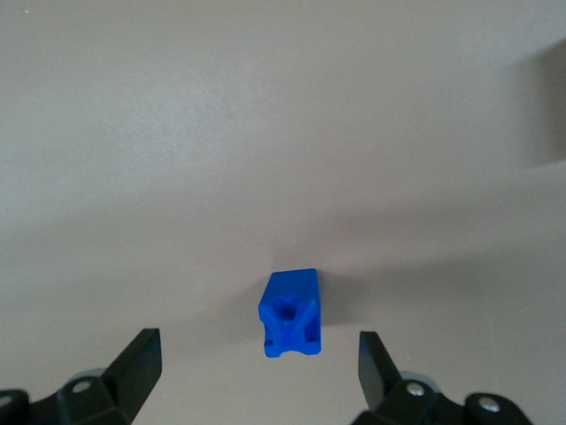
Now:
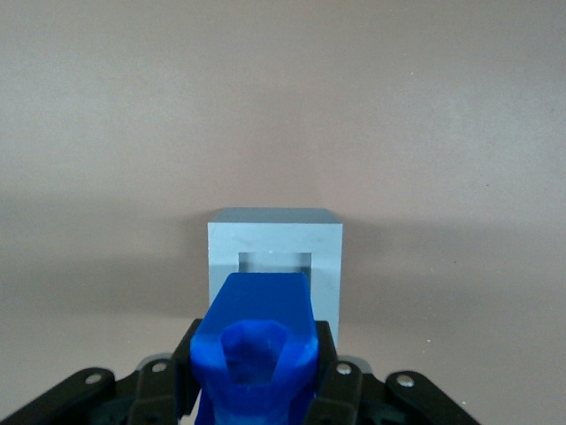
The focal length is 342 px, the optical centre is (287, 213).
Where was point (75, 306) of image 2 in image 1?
[441, 181]
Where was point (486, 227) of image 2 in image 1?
out of view
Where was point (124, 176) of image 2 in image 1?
[469, 33]
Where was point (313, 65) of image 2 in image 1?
out of view
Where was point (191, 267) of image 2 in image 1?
[554, 107]
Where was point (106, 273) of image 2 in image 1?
[467, 138]
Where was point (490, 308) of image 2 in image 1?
out of view
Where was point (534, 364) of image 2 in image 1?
out of view
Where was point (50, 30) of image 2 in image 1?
out of view
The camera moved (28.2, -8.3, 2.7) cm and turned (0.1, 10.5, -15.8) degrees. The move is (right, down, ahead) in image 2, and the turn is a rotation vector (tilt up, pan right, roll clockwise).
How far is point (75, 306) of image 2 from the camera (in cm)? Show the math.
In image 1: (441, 181)
Lens distortion: small
With the camera's turn undone = (441, 181) rotated by (-0.1, -10.5, 15.8) degrees = (374, 216)
Parallax in x = 374 - 75 = 299 px
Pixels from centre = 374 - 287 = 87 px
Depth = (focal length * move right - pixels from centre * move ahead) / parallax = (342 * 28.2 - 87 * 2.7) / 299 = (9644.4 - 234.9) / 299 = 9409.5 / 299 = 31.5 cm
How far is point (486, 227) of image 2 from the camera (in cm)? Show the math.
In image 1: out of view, so can't triangulate
Depth ~ 31.7 cm
